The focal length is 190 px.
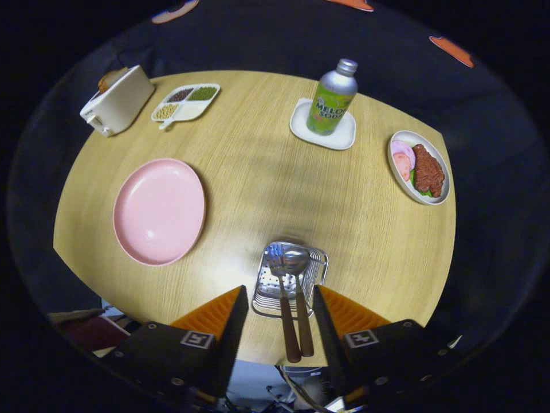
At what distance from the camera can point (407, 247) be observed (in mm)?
286

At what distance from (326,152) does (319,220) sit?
0.490 ft

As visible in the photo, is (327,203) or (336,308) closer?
(336,308)

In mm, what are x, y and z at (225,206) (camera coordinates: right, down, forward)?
(-82, 0, 304)

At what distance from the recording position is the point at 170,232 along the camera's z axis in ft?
0.923

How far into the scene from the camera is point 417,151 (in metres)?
0.315

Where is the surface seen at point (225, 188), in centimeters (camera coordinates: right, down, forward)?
(-8.4, -3.6, 31.1)

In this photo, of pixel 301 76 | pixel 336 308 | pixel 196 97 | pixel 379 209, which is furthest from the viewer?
pixel 301 76

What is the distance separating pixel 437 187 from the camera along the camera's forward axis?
0.292 meters

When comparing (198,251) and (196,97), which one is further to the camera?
(196,97)

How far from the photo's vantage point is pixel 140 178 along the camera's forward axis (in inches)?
11.46

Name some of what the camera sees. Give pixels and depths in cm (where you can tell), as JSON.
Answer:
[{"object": "spoon", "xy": [297, 261]}, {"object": "white toaster-like box", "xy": [118, 108]}, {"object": "white coaster", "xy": [343, 137], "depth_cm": 33.8}, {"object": "wire cutlery holder", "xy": [320, 267]}, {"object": "pink plate", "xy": [160, 211], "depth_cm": 29.1}, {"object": "green soda bottle", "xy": [334, 98], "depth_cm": 22.8}]

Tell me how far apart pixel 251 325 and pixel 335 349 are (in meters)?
0.260

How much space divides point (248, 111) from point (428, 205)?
17.05 inches

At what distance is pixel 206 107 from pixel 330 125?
10.38 inches

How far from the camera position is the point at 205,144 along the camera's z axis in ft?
1.085

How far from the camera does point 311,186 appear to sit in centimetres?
31.5

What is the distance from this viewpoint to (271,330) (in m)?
0.254
